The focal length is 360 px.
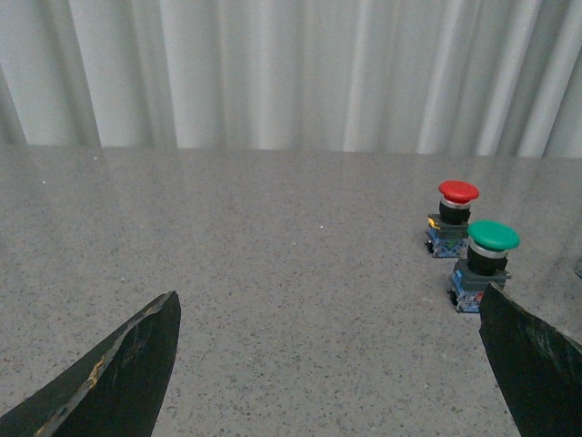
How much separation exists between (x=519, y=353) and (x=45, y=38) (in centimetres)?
80.6

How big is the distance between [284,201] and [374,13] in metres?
0.35

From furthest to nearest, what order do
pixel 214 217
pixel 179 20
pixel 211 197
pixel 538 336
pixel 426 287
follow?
pixel 179 20, pixel 211 197, pixel 214 217, pixel 426 287, pixel 538 336

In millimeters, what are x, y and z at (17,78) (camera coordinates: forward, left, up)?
(634, 481, 255)

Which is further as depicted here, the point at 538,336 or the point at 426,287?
the point at 426,287

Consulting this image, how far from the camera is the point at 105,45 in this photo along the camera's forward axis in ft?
2.03

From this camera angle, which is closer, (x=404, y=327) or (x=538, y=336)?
(x=538, y=336)

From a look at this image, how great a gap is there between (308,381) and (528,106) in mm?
677

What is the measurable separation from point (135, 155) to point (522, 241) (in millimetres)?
625

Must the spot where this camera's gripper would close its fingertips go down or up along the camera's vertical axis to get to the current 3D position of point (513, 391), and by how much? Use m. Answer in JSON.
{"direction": "down", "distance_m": 0.019}

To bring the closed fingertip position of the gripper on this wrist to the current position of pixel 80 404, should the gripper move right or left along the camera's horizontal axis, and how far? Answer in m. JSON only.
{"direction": "left", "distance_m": 0.044}

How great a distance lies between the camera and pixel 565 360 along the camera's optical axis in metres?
0.07

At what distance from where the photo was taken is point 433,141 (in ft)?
2.23

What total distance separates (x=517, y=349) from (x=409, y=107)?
0.65 m

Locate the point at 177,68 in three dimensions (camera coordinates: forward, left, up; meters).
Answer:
(0.626, 0.196, 0.269)

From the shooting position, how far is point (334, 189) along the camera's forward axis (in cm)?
54.0

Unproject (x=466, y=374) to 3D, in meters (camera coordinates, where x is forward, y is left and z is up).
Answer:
(0.261, -0.127, -0.109)

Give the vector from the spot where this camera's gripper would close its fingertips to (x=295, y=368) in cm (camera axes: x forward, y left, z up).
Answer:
(16.2, 0.6, -8.4)

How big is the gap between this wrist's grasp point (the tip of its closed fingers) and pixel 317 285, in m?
0.25

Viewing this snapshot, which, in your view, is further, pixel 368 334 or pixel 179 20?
pixel 179 20

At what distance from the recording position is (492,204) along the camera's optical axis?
0.51m

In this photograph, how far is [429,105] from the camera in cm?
65.1

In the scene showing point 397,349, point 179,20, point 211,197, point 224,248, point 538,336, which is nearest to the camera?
point 538,336

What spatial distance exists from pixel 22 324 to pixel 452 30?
27.29 inches

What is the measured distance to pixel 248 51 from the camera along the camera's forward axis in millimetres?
624

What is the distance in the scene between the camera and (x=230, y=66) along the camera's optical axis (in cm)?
64.6

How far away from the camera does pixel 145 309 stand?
0.284 feet
